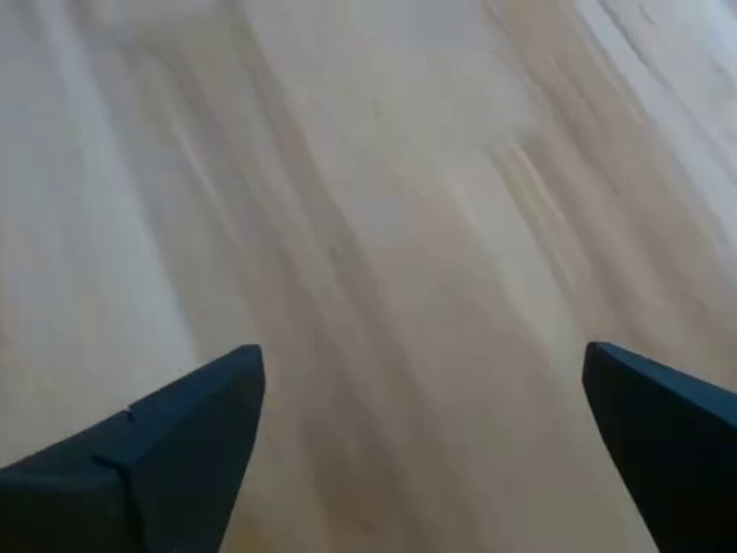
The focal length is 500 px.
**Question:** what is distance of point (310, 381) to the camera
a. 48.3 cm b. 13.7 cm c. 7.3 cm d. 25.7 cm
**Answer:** b

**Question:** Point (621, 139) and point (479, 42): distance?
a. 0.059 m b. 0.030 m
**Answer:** a

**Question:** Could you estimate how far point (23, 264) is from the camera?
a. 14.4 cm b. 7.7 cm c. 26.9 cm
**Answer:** a

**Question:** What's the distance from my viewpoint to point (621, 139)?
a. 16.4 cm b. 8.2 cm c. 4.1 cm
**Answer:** a

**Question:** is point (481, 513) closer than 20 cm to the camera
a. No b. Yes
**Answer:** b

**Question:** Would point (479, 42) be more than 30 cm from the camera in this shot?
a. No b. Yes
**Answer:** a

